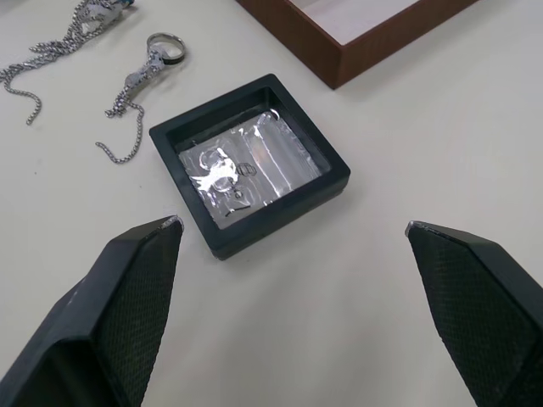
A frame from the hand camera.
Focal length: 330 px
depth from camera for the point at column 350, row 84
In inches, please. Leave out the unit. 7.3
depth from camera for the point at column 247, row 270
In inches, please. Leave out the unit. 5.7
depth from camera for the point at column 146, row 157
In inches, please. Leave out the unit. 6.7
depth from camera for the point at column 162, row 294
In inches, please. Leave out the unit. 3.3
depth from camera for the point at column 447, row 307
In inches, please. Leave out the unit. 3.2
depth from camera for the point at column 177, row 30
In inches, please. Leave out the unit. 8.0
